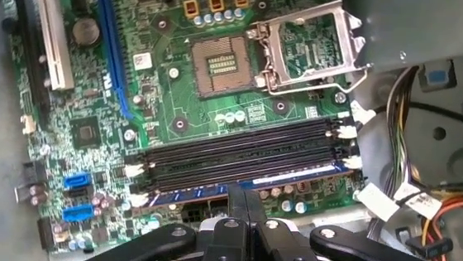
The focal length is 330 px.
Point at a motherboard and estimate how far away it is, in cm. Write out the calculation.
Location: (183, 60)
Edges: (16, 82), (358, 49)
Size in pixels = sqrt((358 - 16)^2 + (82 - 49)^2) = 344 px
Real size: about 24.9 cm
Depth = focal length * real size / size in pixels = 330 * 24.9 / 344 = 23.9 cm
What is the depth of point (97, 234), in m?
0.244
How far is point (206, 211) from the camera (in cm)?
23.1
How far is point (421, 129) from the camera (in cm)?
24.3
